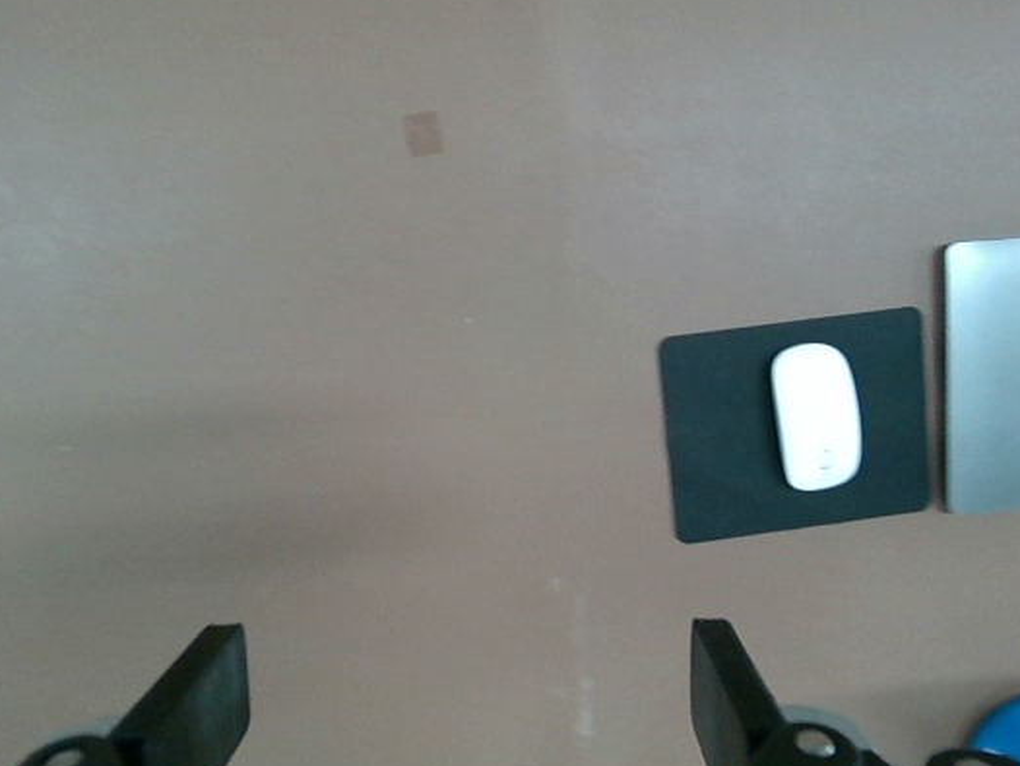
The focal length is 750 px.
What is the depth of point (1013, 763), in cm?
9.5
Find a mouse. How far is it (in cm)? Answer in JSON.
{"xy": [819, 419], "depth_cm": 56.5}
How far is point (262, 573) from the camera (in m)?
0.570
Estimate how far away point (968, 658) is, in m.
0.613
